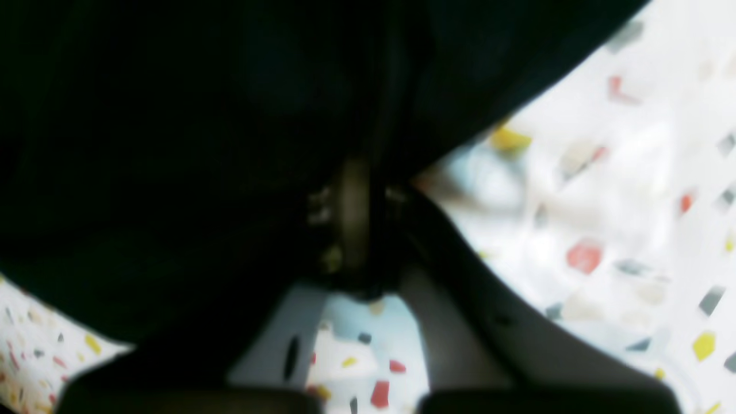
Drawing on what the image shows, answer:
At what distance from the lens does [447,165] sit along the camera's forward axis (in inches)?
4.06

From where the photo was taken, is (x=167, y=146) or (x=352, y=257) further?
(x=167, y=146)

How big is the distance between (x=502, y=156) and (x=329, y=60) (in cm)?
6.3

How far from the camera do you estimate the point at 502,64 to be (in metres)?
0.088

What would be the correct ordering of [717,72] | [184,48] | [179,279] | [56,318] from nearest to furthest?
[717,72]
[184,48]
[179,279]
[56,318]

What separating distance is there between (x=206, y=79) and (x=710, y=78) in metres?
0.152

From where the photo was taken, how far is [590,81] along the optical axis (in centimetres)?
9.0

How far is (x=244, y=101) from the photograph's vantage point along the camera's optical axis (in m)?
0.109

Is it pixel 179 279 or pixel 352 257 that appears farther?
pixel 179 279

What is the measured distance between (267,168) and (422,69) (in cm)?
6.4

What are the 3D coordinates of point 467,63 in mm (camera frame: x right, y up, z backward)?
(28, 41, -89)

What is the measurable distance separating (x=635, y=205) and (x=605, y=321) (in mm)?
45

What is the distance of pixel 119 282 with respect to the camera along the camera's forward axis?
0.142 meters

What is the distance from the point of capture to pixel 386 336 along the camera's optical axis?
138mm

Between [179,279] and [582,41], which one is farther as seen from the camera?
[179,279]

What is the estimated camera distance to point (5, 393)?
0.777 ft

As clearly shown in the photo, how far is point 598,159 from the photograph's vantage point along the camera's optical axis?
0.097 metres

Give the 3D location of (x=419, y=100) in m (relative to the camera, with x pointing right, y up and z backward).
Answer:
(0.015, 0.032, -0.095)

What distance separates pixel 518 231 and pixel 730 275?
6.8 cm

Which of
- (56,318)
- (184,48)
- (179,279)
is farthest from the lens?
(56,318)

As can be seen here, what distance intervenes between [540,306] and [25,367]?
331 millimetres

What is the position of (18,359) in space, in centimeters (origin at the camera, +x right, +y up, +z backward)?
(-24.5, -10.7, -21.5)

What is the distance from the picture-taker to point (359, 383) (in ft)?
0.495
